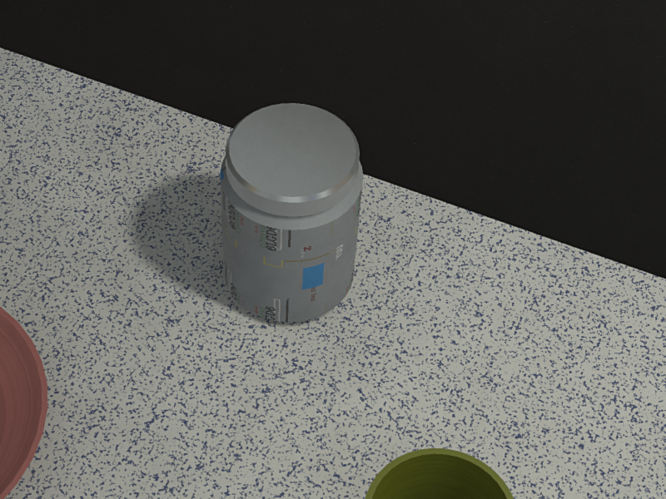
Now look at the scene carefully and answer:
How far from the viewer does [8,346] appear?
0.700 metres

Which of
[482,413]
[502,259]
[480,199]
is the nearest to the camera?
[482,413]

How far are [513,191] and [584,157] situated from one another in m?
0.090

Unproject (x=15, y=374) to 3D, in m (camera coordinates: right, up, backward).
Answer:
(-0.167, -0.066, -0.692)

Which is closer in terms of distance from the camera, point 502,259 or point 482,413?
point 482,413

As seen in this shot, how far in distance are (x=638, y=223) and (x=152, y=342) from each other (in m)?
0.586

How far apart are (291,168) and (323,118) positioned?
0.039 m

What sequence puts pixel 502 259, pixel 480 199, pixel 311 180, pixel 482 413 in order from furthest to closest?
pixel 480 199 > pixel 502 259 > pixel 482 413 > pixel 311 180

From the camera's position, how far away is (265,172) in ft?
2.184

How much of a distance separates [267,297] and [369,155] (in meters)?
0.553

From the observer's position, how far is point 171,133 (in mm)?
825

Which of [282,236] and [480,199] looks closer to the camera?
[282,236]

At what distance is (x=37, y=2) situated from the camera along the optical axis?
1285 mm

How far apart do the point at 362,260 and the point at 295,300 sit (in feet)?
0.223

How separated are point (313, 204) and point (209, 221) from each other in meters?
0.138

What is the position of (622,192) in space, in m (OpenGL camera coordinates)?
(0.254, 0.050, -1.155)

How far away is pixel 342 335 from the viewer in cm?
73.7

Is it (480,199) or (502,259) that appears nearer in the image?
(502,259)

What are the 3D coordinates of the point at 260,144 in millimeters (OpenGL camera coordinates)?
(-37, 54, -677)

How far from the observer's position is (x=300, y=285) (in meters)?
0.707

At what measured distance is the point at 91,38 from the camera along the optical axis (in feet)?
4.239

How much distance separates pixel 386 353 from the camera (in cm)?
73.1

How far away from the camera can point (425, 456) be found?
0.593 m
